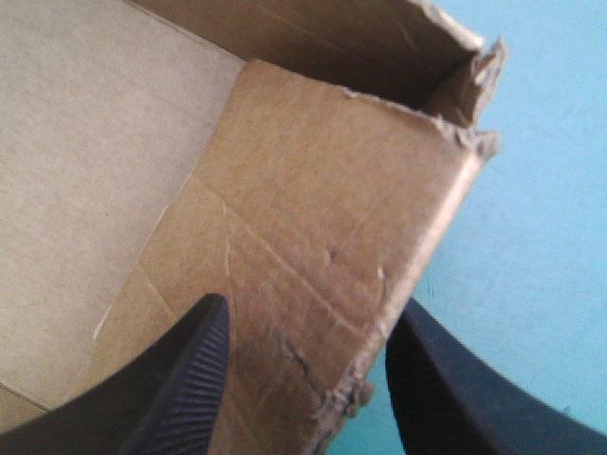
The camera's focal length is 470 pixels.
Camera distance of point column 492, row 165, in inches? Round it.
8 in.
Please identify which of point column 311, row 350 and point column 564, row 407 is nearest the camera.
Point column 311, row 350.
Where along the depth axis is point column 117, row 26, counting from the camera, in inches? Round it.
8 in.
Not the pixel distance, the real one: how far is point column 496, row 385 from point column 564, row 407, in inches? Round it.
6 in.
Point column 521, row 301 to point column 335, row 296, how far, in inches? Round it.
5 in.
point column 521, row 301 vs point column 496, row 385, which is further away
Point column 521, row 301.
